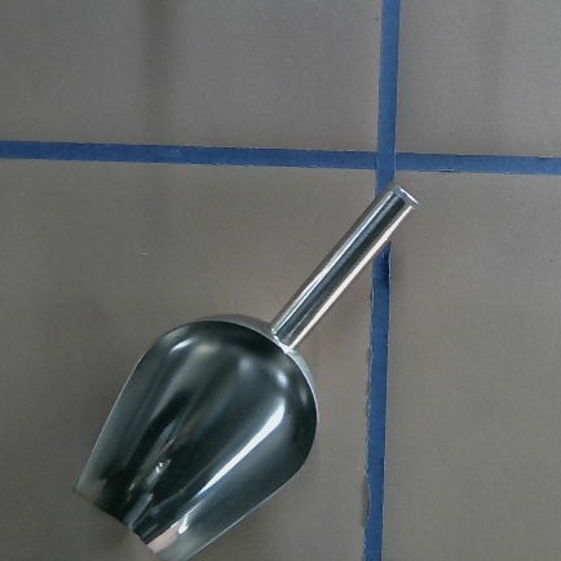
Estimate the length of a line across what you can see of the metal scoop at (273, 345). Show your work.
Actual size ≈ 22.8 cm
Edge pixels: (129, 527), (399, 187)
Size in the image = √((399 - 129)² + (527 - 187)²) = 434 px
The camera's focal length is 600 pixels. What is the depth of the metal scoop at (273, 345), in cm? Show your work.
Distance from the camera = focal length × actual size / size in the image = 600 × 22.8 / 434 = 31.5 cm
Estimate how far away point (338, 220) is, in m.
0.345
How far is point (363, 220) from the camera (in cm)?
29.0
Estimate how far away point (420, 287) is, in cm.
34.6
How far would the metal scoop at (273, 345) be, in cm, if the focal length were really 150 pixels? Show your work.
Distance from the camera = focal length × actual size / size in the image = 150 × 22.8 / 434 = 7.9 cm
